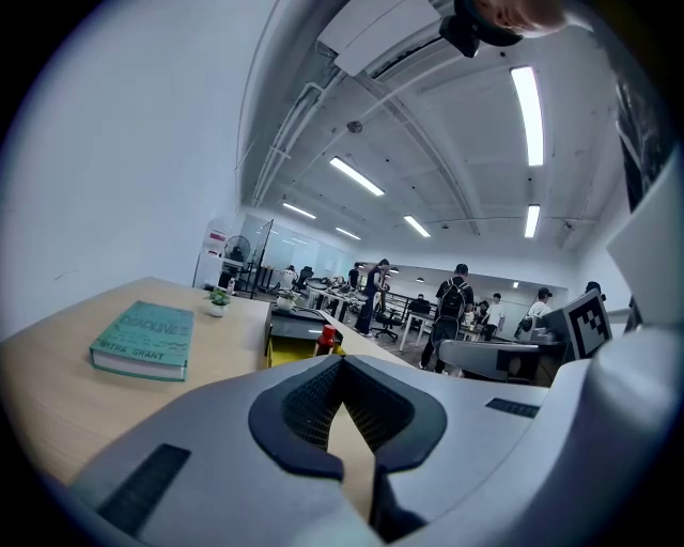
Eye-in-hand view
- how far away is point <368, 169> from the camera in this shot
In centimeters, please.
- around 344.5 cm
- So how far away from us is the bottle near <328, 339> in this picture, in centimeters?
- around 38.8 cm
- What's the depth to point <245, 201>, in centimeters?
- around 476.4 cm
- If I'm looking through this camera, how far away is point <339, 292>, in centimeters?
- around 235.7 cm
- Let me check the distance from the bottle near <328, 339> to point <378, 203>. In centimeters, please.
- around 511.1 cm
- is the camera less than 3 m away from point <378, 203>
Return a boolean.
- false
